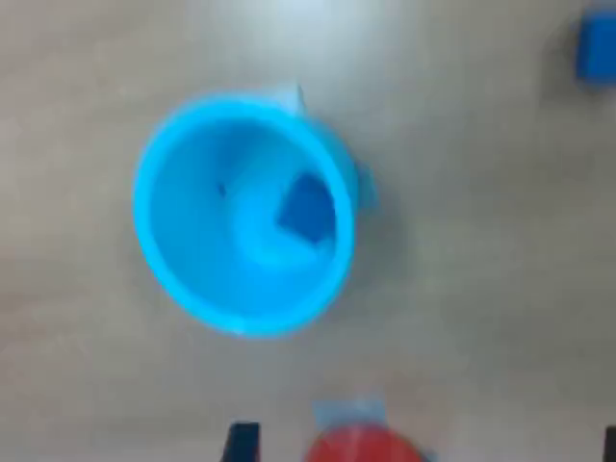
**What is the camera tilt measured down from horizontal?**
About 69°

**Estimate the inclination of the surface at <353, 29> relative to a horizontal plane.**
About 0°

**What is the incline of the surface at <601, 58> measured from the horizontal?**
About 1°

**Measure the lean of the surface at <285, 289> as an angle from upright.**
About 3°

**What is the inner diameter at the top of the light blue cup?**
About 95 millimetres

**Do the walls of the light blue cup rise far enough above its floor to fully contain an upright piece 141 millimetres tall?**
No

